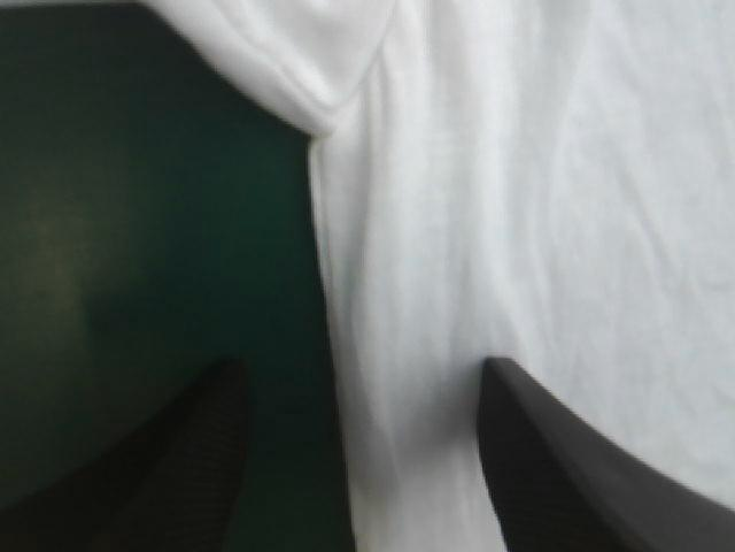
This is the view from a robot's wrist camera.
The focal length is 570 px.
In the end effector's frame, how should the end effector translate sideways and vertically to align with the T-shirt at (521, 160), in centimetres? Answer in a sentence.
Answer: The alignment correction needed for the T-shirt at (521, 160) in the tool frame is 3 centimetres to the right and 5 centimetres up.
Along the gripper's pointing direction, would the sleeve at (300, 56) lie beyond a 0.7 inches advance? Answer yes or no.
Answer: no
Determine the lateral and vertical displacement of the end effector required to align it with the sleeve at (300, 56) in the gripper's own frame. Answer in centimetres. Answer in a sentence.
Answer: To center the sleeve at (300, 56) on the tool axis, the gripper moves 1 centimetre to the left and 7 centimetres up.
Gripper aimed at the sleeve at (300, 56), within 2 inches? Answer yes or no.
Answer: no
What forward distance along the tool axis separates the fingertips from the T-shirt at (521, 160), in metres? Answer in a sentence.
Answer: The axial distance from the jaws to the T-shirt at (521, 160) is 0.01 metres.
